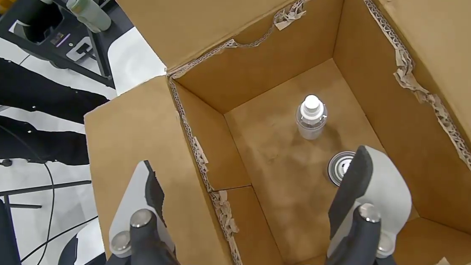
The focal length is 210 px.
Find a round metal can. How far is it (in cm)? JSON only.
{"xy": [337, 170], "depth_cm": 24.2}
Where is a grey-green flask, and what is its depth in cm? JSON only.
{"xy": [87, 12], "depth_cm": 74.8}
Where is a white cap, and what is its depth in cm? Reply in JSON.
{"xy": [312, 106], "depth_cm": 23.5}
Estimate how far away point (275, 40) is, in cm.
26.4
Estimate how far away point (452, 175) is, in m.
0.180
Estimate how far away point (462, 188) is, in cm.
17.3
